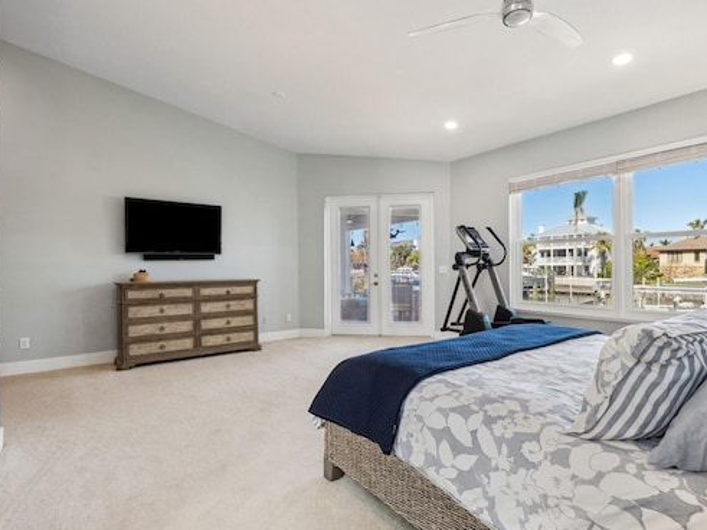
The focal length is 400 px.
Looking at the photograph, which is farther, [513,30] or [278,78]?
[278,78]

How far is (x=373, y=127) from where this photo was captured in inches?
188

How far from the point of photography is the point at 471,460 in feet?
4.23

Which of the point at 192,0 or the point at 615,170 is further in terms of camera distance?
the point at 615,170

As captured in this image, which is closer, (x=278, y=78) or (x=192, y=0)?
(x=192, y=0)

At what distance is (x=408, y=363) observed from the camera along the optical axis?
1.72 m

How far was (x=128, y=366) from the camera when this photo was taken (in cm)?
419

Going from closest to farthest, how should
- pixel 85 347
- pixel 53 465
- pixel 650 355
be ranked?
pixel 650 355
pixel 53 465
pixel 85 347

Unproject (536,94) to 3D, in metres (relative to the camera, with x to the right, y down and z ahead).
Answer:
(1.68, -1.56, 3.64)

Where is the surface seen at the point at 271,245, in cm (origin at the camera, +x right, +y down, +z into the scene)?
(-116, -28, 585)

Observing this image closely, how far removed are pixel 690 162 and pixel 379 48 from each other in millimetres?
2996

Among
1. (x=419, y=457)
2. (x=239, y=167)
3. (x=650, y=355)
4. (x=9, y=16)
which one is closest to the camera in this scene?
(x=650, y=355)

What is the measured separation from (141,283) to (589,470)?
14.4 ft

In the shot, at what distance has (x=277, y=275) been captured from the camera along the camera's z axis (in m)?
5.89

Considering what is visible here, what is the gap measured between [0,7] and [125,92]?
126 cm

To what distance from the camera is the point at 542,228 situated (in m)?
4.80

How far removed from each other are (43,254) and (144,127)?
174cm

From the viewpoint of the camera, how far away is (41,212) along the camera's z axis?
4.20 meters

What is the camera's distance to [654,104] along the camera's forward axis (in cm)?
369

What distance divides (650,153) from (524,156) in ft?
4.44

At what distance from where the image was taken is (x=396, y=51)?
3.16 m

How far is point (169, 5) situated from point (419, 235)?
398cm

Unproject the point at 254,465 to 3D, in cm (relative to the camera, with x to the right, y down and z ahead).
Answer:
(-52, 107, 215)
